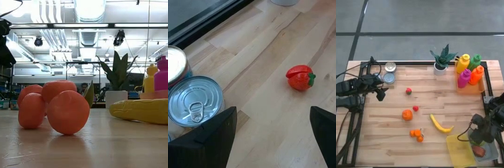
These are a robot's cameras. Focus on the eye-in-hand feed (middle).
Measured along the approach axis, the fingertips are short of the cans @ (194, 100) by 112 millimeters.
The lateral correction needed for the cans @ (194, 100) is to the left.
